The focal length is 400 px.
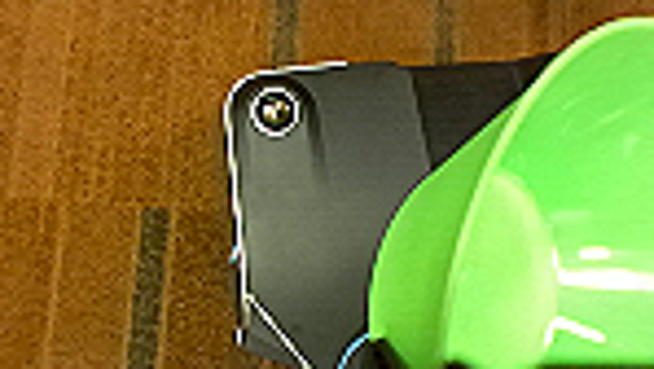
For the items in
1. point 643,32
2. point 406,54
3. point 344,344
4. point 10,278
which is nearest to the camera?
point 643,32

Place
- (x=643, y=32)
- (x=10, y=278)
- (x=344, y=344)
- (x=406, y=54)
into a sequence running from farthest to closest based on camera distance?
(x=406, y=54) > (x=10, y=278) > (x=344, y=344) > (x=643, y=32)

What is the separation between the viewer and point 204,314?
27.25 inches

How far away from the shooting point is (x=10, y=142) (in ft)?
2.173

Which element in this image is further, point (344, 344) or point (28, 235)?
point (28, 235)

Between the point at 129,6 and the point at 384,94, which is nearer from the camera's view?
the point at 384,94

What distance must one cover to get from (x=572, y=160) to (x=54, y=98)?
2.555 ft

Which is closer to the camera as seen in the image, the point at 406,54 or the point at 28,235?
the point at 28,235

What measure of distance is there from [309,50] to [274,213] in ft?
1.491

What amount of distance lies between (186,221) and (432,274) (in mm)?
655

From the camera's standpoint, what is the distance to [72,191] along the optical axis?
0.671 meters

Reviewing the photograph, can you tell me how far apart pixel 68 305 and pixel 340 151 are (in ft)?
1.778

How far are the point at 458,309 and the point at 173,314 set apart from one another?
0.632 m

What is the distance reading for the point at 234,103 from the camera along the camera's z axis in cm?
44.5

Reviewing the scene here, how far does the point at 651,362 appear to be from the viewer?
6.50 inches

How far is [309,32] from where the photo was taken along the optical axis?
0.782 m

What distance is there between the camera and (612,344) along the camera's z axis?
0.171 m

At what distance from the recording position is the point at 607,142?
16.8 cm

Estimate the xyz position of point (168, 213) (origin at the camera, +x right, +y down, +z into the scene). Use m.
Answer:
(-0.276, 0.050, 0.695)

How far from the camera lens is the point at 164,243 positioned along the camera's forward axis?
0.690 meters

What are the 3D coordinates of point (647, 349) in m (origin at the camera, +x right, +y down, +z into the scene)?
(0.134, 0.069, 0.167)

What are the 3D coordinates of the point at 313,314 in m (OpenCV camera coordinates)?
(-0.014, 0.137, 0.420)

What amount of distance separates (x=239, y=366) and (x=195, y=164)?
0.364m
